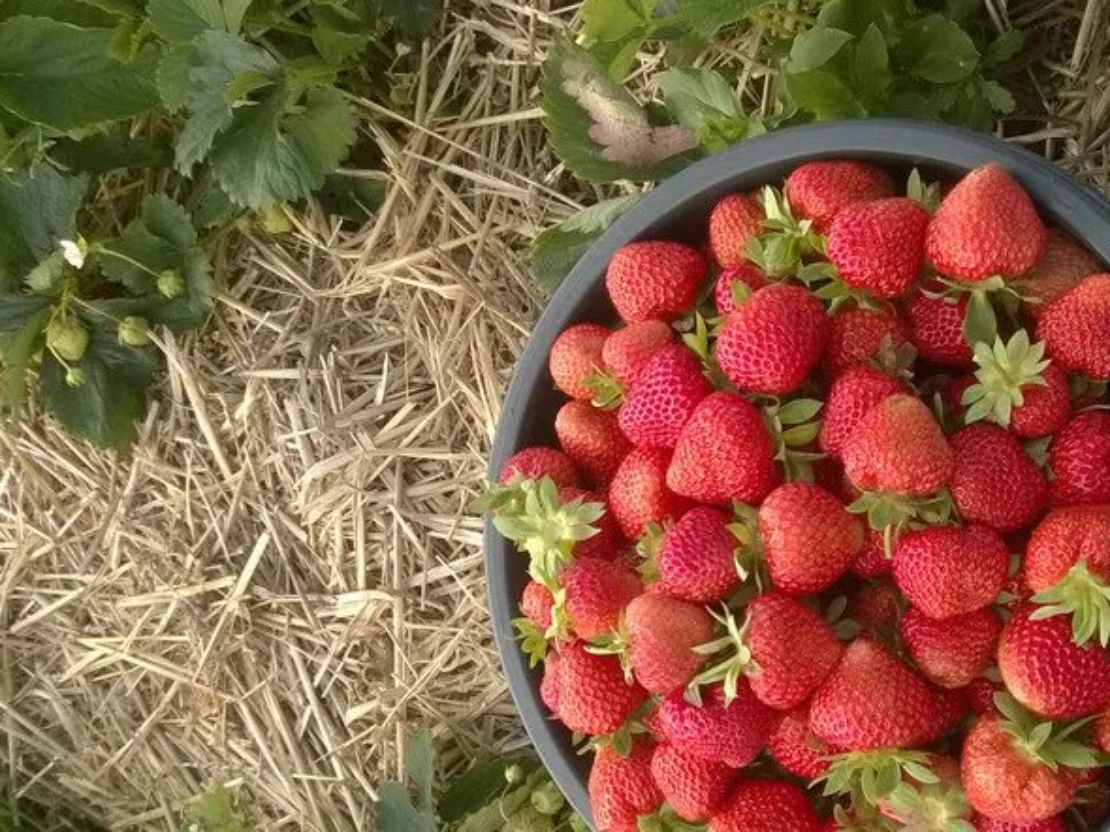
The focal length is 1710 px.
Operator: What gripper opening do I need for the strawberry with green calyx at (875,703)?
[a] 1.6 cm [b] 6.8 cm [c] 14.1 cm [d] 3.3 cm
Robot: d
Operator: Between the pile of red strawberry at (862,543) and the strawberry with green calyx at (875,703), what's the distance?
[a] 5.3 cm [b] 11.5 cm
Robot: a
